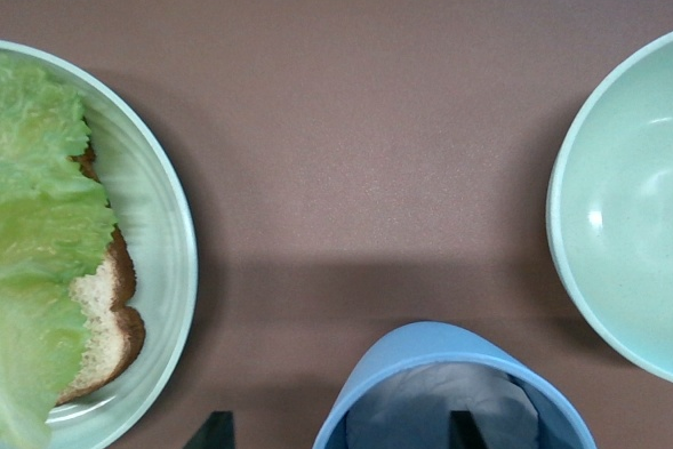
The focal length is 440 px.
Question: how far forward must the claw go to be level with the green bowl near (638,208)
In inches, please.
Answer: Still 1.6 in.

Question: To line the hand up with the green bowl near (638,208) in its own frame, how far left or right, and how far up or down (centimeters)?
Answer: Move 13.0 cm right and 8.2 cm up.

